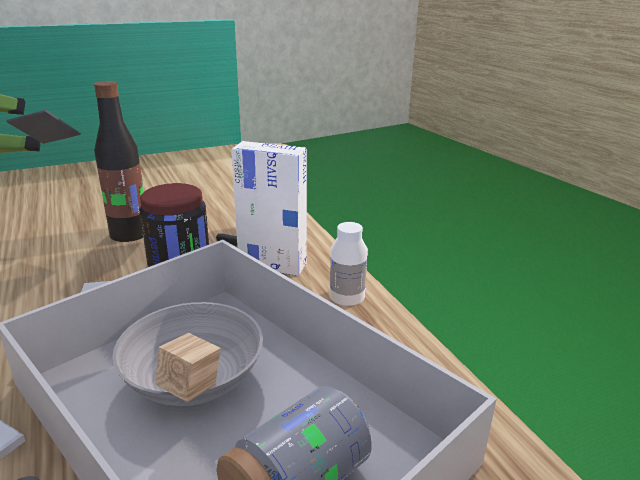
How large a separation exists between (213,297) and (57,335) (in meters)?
0.191

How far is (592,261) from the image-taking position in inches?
104.48

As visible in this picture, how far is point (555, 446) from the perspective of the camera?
64.60 inches

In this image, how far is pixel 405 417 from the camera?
1.707 feet

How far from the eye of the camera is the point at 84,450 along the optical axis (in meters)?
0.403

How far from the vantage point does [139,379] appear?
0.539m

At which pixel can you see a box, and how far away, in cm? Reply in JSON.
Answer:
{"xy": [271, 204], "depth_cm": 71.6}

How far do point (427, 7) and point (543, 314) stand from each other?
9.765 feet

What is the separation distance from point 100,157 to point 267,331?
364 mm

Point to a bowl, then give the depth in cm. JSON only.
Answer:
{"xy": [198, 322], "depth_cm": 60.5}

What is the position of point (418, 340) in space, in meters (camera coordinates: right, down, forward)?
(0.113, 0.115, 0.630)

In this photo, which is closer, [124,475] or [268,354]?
[124,475]

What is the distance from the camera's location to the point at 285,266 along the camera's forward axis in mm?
753

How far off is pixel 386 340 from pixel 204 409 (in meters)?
0.186

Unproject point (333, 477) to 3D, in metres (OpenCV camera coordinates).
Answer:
(0.010, 0.179, 0.414)

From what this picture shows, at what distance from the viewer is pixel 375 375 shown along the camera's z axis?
21.26 inches

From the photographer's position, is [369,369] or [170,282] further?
[170,282]

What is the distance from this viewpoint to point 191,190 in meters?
0.744
